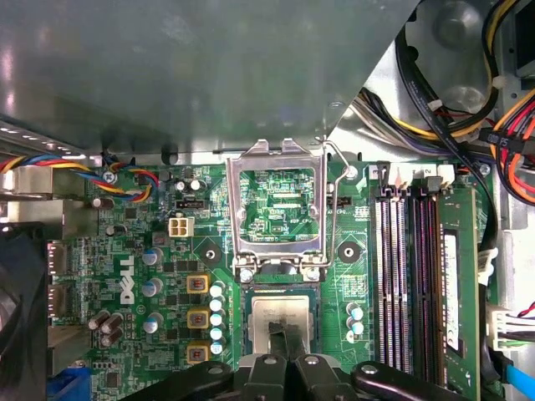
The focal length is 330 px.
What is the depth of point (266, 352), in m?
0.171
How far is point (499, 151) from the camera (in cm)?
15.2
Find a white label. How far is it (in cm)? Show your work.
Position in the image: (450, 240)
Edge pixels: (450, 235), (453, 348)
Apparent size = sqrt((453 - 450)**2 + (348 - 235)**2) = 113 px
True size ~ 5.4 cm
Depth = focal length * true size / apparent size = 330 * 5.4 / 113 = 15.8 cm
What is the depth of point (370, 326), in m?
0.178
